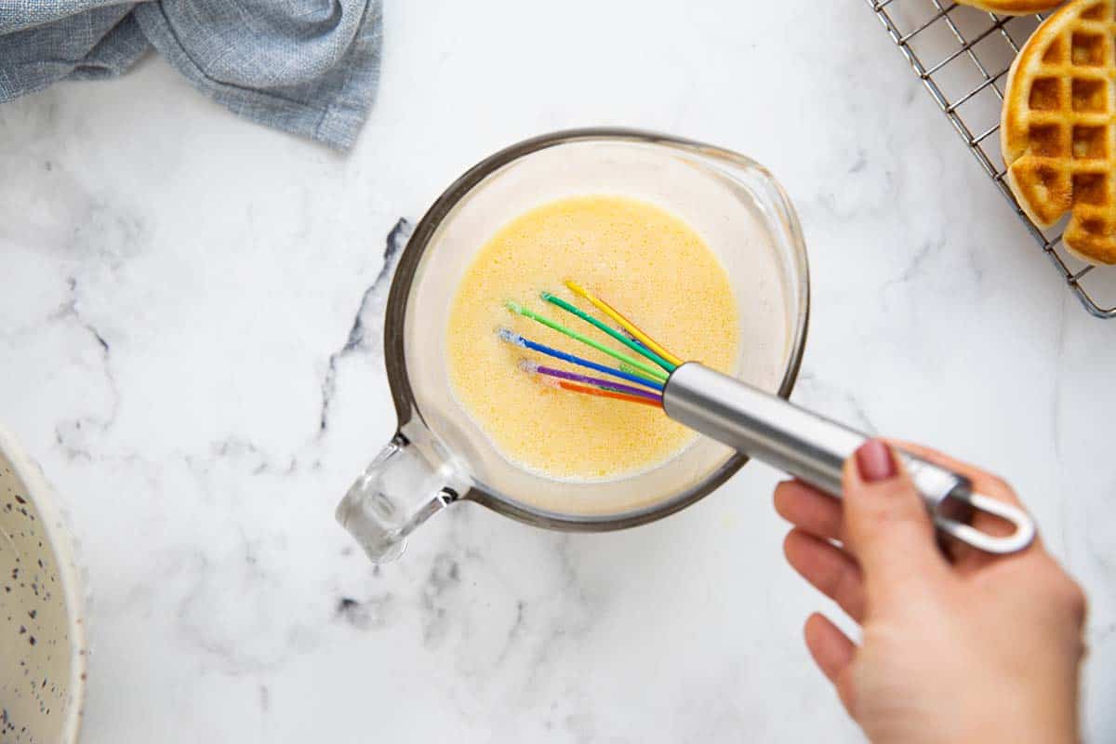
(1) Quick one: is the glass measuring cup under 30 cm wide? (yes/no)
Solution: yes
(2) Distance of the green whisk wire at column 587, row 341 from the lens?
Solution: about 49.6 cm
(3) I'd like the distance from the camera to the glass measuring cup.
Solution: about 50.9 cm
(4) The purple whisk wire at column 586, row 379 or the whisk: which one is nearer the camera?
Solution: the whisk
